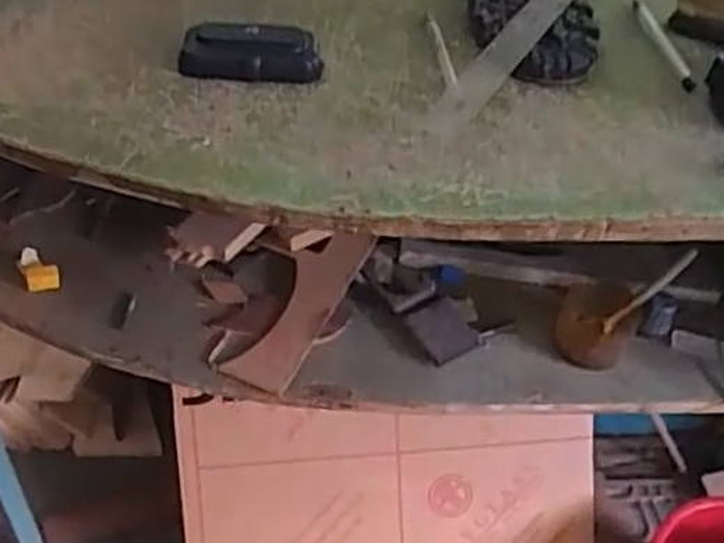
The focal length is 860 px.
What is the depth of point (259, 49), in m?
0.648
